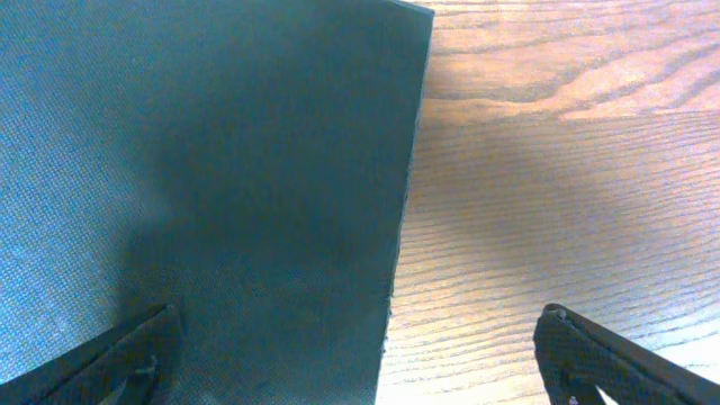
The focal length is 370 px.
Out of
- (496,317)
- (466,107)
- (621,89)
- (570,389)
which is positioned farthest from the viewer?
(621,89)

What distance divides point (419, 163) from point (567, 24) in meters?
0.15

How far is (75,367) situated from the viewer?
63 millimetres

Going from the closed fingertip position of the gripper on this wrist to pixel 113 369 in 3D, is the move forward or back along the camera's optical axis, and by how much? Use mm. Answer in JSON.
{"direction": "back", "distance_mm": 25}

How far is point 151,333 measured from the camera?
0.08 meters

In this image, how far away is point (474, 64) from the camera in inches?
9.13

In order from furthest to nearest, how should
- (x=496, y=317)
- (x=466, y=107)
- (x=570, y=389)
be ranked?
(x=466, y=107) → (x=496, y=317) → (x=570, y=389)

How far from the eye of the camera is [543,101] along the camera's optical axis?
0.24 meters

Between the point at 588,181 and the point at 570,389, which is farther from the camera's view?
the point at 588,181

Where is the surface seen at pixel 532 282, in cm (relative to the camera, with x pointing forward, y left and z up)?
(21.3, -10.3, -4.8)

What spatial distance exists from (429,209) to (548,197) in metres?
0.08

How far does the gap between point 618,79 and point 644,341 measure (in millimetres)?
173

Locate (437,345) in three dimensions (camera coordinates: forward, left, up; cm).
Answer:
(19.7, -4.3, -7.8)

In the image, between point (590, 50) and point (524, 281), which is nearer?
point (524, 281)

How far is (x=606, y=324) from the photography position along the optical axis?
21.7 cm

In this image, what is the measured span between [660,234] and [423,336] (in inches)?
6.88

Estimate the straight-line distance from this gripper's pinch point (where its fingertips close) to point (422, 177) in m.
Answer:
0.13

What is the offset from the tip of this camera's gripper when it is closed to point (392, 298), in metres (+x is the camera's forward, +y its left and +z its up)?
(0.102, -0.019, -0.018)

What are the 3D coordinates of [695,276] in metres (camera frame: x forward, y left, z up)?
(0.235, -0.220, -0.049)

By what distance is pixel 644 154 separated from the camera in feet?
0.80

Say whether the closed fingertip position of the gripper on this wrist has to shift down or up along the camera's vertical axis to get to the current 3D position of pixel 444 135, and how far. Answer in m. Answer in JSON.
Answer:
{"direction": "up", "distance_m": 0.074}

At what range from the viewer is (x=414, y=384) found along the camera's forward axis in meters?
0.19

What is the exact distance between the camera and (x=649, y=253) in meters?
0.23

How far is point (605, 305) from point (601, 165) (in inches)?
3.48

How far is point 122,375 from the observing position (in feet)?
0.24

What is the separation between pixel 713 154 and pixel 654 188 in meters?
0.06

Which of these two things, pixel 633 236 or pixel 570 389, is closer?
pixel 570 389
